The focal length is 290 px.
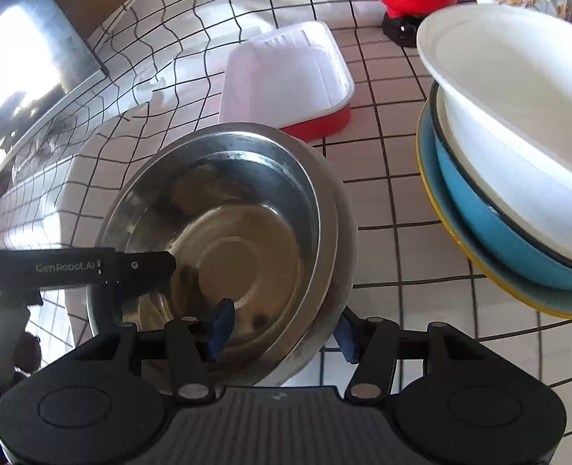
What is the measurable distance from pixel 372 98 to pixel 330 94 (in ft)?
0.13

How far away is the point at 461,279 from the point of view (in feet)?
0.51

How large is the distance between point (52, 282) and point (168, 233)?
0.09 meters

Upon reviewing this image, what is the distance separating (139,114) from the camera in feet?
1.14

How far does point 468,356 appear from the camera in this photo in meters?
0.07

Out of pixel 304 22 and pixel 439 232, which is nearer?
pixel 439 232

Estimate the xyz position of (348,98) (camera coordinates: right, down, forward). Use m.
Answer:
(0.047, -0.099, 0.198)

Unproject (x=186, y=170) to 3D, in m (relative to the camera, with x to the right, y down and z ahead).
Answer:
(-0.063, -0.040, 0.176)

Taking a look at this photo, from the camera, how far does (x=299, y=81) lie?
0.28 m

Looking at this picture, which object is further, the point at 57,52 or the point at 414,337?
the point at 57,52

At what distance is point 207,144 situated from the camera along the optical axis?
166 millimetres

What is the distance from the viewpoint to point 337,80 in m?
0.26

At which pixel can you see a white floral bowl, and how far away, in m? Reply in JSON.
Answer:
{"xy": [344, 222], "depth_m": 0.115}

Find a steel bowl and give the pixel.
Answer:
[237, 246]

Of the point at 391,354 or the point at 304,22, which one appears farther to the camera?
the point at 304,22

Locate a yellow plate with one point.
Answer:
[444, 214]

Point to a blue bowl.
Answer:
(491, 222)

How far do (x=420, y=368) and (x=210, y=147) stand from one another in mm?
176

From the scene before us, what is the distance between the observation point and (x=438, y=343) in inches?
2.83

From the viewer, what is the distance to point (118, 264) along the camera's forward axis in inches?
5.64

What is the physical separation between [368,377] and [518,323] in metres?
0.14
